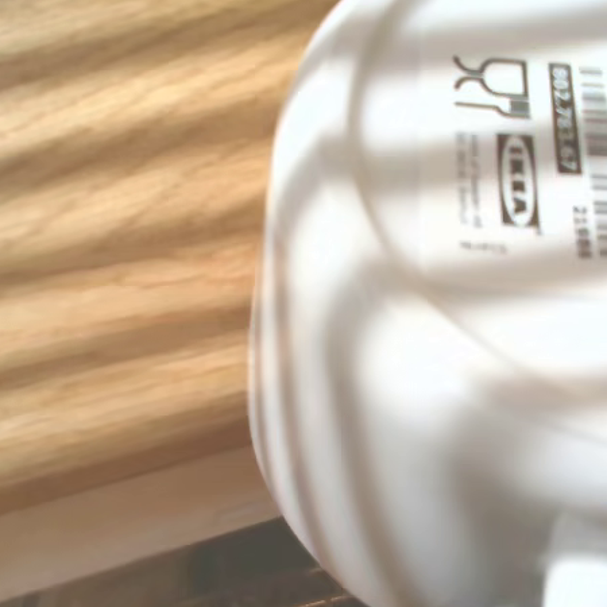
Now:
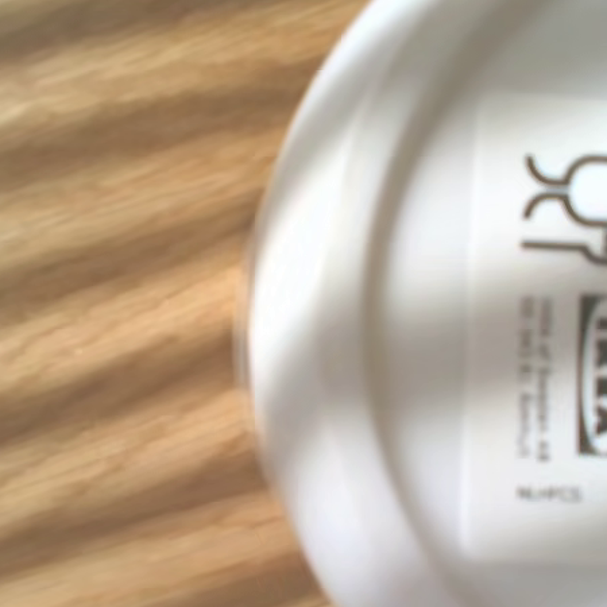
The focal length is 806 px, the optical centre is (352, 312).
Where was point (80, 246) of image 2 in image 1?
[16, 58]
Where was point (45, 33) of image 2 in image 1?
out of view
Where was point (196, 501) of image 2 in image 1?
[100, 265]
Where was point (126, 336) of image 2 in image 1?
[49, 131]
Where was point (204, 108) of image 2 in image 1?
out of view
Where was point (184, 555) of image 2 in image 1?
[88, 306]
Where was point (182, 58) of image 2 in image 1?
out of view
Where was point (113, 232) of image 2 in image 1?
[44, 49]
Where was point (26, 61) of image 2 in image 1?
out of view
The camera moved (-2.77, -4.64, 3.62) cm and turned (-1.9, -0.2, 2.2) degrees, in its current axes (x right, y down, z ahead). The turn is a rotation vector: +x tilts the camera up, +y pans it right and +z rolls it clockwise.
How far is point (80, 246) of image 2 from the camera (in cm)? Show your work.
Match in image 1: (16, 58)
Lens distortion: small
Without the rotation = (16, 58) rotated by (1.9, 0.2, -2.2) degrees = (6, 42)
Shift in y = 42 − 246 = -204 px
Pixels from centre = 42 − 312 = -270 px
Depth = (focal length × move down − pixels from centre × move ahead) / shift = (806 × (-4.64) − (-270) × 3.62) / (-204) = (-3739.84 − (-977.4)) / (-204) = -2762.44 / (-204) = 13.5 cm
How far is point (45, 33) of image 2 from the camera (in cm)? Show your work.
Match in image 1: out of view, so can't triangulate
Depth ≈ 13.8 cm
